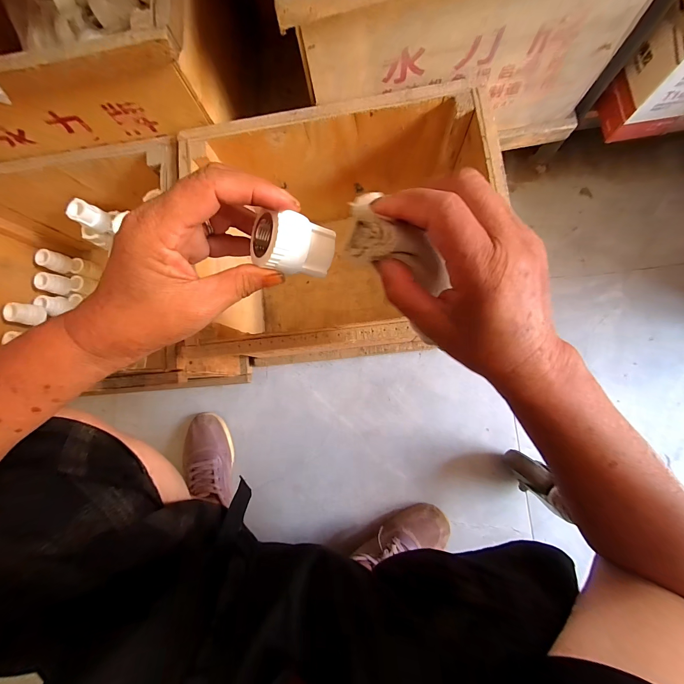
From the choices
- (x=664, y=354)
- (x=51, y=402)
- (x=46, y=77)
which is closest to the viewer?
(x=51, y=402)

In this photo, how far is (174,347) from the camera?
1.308 feet

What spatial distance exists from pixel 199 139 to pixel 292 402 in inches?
18.26

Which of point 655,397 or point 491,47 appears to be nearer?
point 491,47

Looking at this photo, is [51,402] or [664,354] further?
[664,354]

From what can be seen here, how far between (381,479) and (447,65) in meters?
0.64

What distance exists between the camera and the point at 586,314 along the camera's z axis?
2.007 ft

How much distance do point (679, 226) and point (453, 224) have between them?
0.72m

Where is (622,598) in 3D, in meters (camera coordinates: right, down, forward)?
(0.179, 0.165, 0.198)

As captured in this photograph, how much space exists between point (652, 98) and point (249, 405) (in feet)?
2.60

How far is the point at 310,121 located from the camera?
40.0 centimetres

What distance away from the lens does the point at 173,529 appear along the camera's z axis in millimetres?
306

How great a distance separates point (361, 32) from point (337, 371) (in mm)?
494

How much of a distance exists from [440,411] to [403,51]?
542mm

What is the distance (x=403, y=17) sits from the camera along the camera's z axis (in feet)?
1.02

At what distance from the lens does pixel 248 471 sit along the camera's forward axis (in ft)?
2.05

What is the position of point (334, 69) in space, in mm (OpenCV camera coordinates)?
(-9, -318, 362)

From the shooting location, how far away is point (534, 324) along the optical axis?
17.1 cm

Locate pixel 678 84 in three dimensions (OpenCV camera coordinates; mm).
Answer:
(425, -325, 393)

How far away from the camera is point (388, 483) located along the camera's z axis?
59.3cm

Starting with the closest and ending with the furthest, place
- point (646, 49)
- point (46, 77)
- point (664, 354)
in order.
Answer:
point (46, 77) < point (646, 49) < point (664, 354)

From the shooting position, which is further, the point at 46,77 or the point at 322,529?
the point at 322,529

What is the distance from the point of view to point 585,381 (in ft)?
0.63
